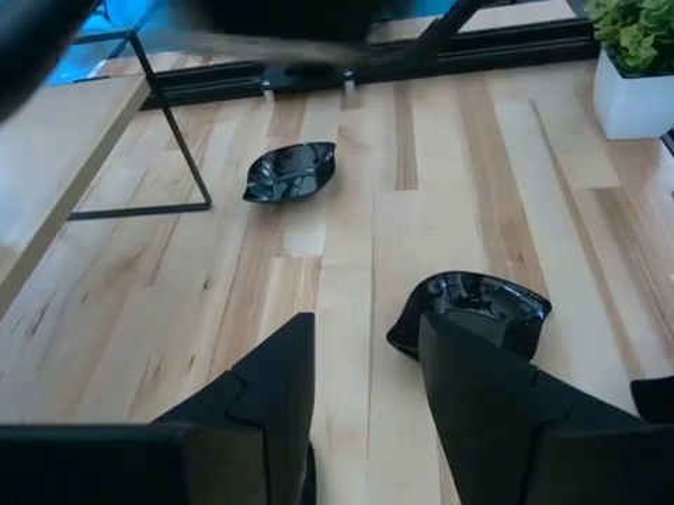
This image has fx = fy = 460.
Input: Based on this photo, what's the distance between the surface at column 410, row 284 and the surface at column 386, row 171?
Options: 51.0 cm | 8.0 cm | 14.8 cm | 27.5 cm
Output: 14.8 cm
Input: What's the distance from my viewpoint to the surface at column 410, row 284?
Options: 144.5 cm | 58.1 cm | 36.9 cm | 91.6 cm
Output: 36.9 cm
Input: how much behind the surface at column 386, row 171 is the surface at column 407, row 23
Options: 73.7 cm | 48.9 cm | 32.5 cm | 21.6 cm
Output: 21.6 cm
